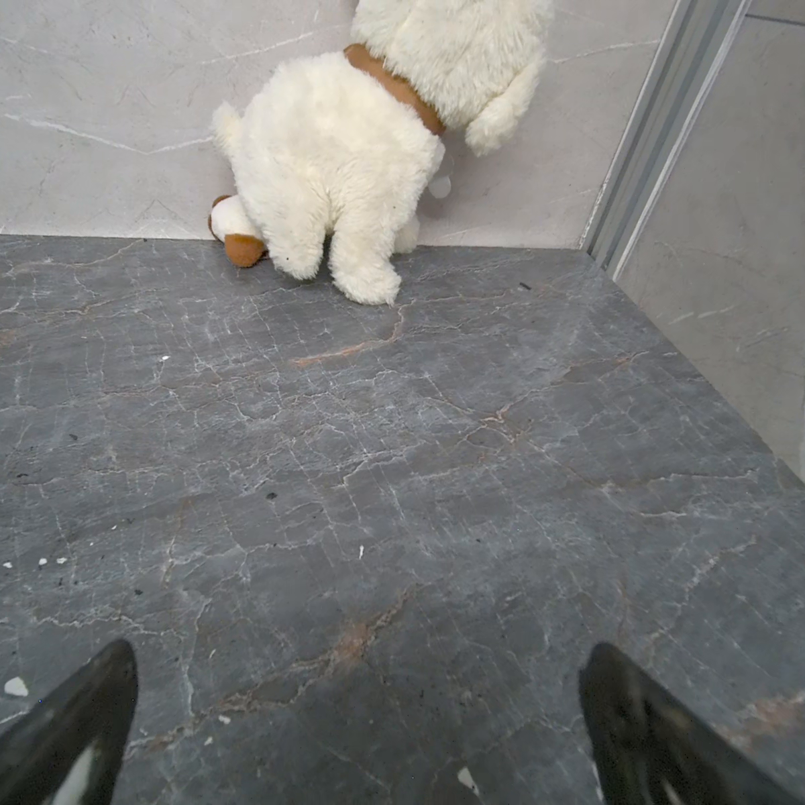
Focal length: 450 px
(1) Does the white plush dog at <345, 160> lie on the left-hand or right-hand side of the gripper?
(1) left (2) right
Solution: (1)
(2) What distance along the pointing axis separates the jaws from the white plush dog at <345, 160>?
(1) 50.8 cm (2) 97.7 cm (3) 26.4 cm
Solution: (3)
